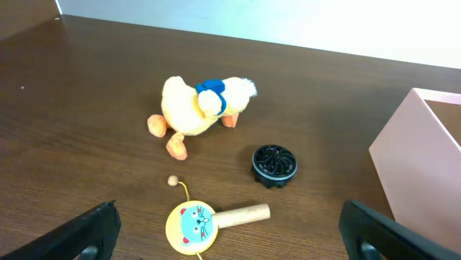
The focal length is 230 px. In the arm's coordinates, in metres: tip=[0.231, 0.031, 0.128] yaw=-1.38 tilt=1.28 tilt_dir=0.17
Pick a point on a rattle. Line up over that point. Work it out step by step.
Rattle: at (194, 222)
Spot straight below the gripper: below the image
Offset right in the image ≈ -0.024 m
Offset up in the image ≈ 0.057 m
Image right, in the arm's axes = (cos(yaw), sin(yaw)) = (cos(-1.38), sin(-1.38)) = (0.190, -0.982)
Image up, in the arm's axes = (-sin(yaw), cos(yaw)) = (0.982, 0.190)
Move = offset right * image right + offset up * image up = -0.024 * (0.190, -0.982) + 0.057 * (0.982, 0.190) = (0.051, 0.034) m
Goal = tip + move = (0.231, 0.031) + (0.051, 0.034) = (0.282, 0.065) m
Length of the move = sqrt(0.051^2 + 0.034^2) = 0.061 m
Lined up before moving (within 0.02 m)? 0.061 >= 0.02, so no
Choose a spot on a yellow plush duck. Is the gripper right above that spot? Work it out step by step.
Yellow plush duck: at (194, 107)
Spot straight below the gripper: below the image
Offset right in the image ≈ -0.038 m
Offset up in the image ≈ 0.177 m
Image right, in the arm's axes = (cos(yaw), sin(yaw)) = (cos(-1.38), sin(-1.38)) = (0.190, -0.982)
Image up, in the arm's axes = (-sin(yaw), cos(yaw)) = (0.982, 0.190)
Move = offset right * image right + offset up * image up = -0.038 * (0.190, -0.982) + 0.177 * (0.982, 0.190) = (0.167, 0.071) m
Goal = tip + move = (0.231, 0.031) + (0.167, 0.071) = (0.398, 0.102) m
Length of the move = sqrt(0.167^2 + 0.071^2) = 0.181 m
Lined up (within 0.02 m)? 0.181 >= 0.02, so no
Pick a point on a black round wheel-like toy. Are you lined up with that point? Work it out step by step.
Black round wheel-like toy: at (274, 167)
Spot straight below the gripper: below the image
Offset right in the image ≈ 0.059 m
Offset up in the image ≈ 0.121 m
Image right, in the arm's axes = (cos(yaw), sin(yaw)) = (cos(-1.38), sin(-1.38)) = (0.190, -0.982)
Image up, in the arm's axes = (-sin(yaw), cos(yaw)) = (0.982, 0.190)
Move = offset right * image right + offset up * image up = 0.059 * (0.190, -0.982) + 0.121 * (0.982, 0.190) = (0.130, -0.035) m
Goal = tip + move = (0.231, 0.031) + (0.130, -0.035) = (0.361, -0.004) m
Length of the move = sqrt(0.130^2 + (-0.035)^2) = 0.135 m
Lined up (within 0.02 m)? 0.135 >= 0.02, so no
